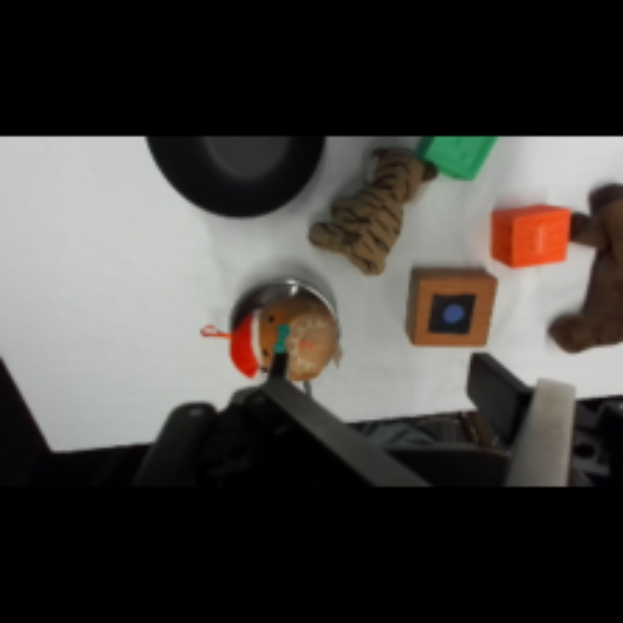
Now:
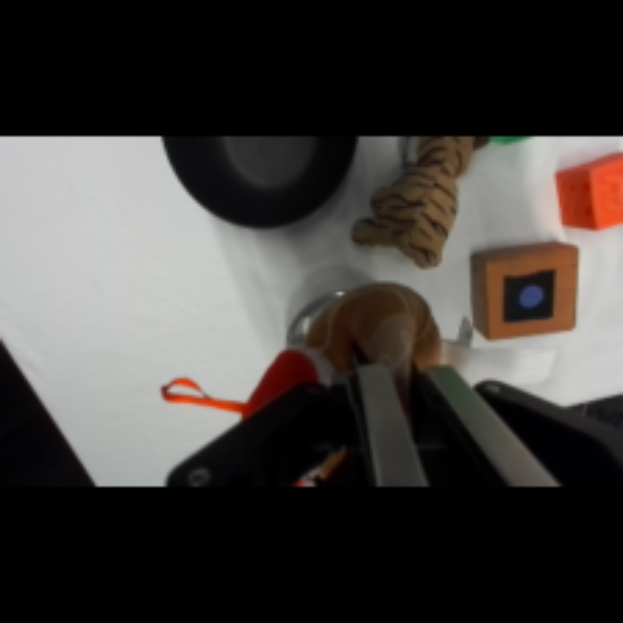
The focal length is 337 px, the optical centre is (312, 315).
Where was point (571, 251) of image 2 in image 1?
[491, 281]
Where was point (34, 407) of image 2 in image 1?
out of view
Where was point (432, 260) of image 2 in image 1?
[373, 270]
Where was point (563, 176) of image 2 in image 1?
[497, 216]
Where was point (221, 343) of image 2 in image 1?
[177, 313]
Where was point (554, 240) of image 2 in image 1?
[482, 269]
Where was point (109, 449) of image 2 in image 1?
[57, 397]
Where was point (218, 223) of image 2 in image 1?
[189, 206]
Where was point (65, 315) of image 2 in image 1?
[26, 264]
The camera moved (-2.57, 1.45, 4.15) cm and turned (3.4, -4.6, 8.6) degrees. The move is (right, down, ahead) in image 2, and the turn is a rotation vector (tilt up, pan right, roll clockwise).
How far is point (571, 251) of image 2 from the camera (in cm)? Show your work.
Match in image 1: (491, 281)
Lens distortion: small
With the camera's turn undone = (491, 281) rotated by (-3.4, 4.6, -8.6) degrees = (520, 270)
Parallax in x = 520 - 571 = -51 px
Pixels from centre = 520 - 312 = 208 px
Depth = (focal length · move right - pixels from centre · move ahead) / parallax = (337 · (-2.57) - 208 · 4.15) / (-51) = (-866.09 - 863.2) / (-51) = -1729.29 / (-51) = 33.9 cm
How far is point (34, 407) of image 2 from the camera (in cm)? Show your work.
Match in image 1: out of view, so can't triangulate
Depth by eye ≈ 49.9 cm
